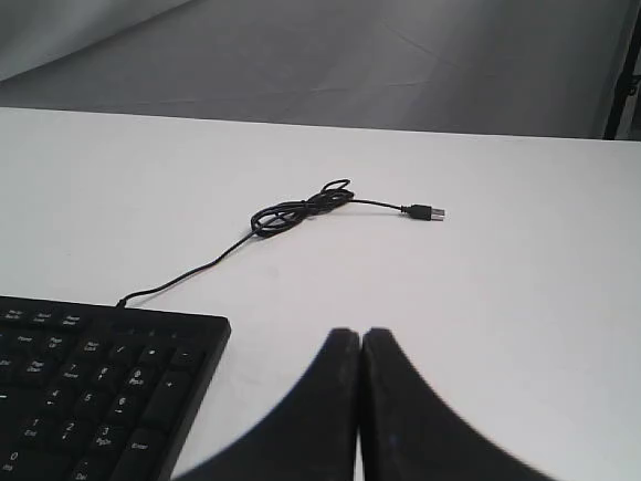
Along the approach vector, what's the offset from the TCP to the keyboard at (101, 399) (centimeters)?
=> 14.6 centimetres
How should I move, left or right, to get my gripper in line with the keyboard at (101, 399)?
=> left
Given the wrist camera frame, should the end effector be moved up or down to point directly at the keyboard at (101, 399)?
=> down
